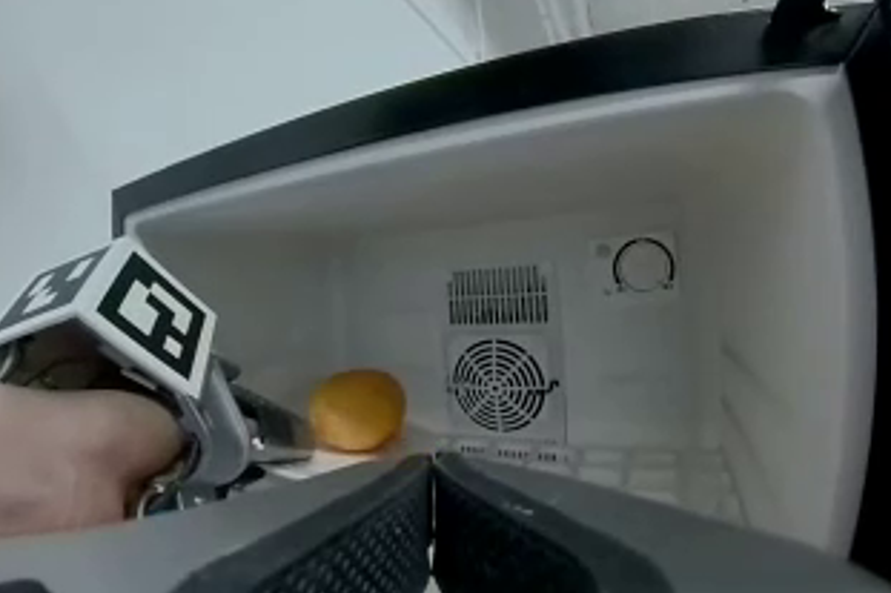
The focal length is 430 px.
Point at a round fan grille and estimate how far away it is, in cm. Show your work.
Position in the image: (502, 391)
Opposite edges: (464, 349), (535, 420)
Span in the image = sqrt((535 - 464)^2 + (420 - 349)^2) = 100 px
True span: about 8.1 cm
Depth = focal length * true span / span in the image = 430 * 8.1 / 100 = 34.8 cm
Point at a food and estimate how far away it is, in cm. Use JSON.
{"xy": [356, 411], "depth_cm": 28.5}
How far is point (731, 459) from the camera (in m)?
0.21
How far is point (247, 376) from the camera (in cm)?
31.3
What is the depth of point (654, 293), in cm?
29.2
